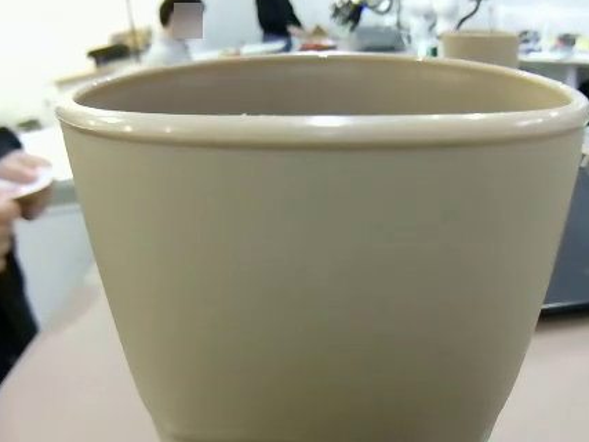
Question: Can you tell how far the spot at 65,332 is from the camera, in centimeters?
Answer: 34.7 cm

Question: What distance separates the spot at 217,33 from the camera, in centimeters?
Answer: 493.6 cm

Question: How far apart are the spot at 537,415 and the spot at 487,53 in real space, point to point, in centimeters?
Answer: 35.8 cm

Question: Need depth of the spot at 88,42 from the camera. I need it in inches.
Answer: 165.2 in

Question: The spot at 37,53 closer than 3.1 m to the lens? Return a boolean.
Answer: False

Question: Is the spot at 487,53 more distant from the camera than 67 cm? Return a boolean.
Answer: False

